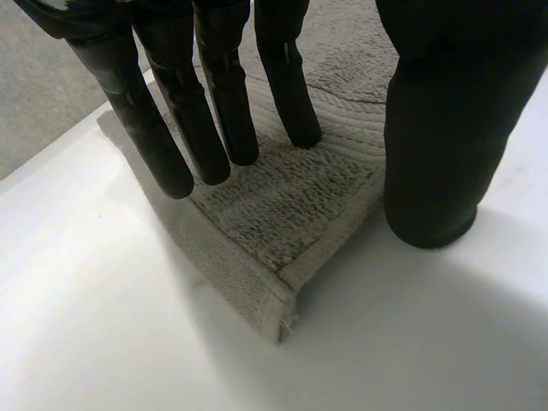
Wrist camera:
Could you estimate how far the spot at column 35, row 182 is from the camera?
38.2 centimeters
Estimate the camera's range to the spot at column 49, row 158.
46.8 centimeters
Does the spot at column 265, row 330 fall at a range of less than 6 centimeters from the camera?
nope
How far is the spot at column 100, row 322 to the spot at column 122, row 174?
14.3 centimeters
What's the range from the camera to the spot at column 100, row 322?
13.9 centimeters
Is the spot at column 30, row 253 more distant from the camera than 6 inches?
yep
